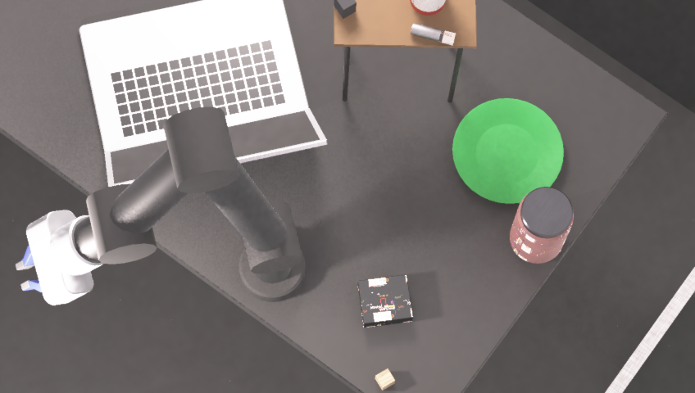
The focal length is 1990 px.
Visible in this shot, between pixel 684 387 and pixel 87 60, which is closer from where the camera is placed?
pixel 87 60

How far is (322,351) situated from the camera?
10.085 ft

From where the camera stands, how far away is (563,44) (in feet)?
10.611

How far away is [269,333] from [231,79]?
2.572 feet

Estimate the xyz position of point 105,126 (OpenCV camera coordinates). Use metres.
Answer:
(-0.385, -0.111, 3.164)

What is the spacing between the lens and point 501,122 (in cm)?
318.6

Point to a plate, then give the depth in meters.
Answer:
[507, 150], 3.174 meters

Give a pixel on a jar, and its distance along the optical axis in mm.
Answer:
(541,224), 2988 mm

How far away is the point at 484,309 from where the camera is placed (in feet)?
10.168

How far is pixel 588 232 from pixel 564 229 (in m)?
0.929

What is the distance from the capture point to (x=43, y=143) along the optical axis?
3.166m

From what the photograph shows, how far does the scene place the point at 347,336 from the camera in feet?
10.111

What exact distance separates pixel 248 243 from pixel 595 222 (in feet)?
3.982

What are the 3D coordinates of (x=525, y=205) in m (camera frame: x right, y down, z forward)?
(0.268, 0.013, 2.997)

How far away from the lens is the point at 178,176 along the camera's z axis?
8.073 ft

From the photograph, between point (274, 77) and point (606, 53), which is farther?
point (606, 53)

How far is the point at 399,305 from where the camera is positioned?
306.8 cm

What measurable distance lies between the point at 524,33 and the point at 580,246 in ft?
2.527
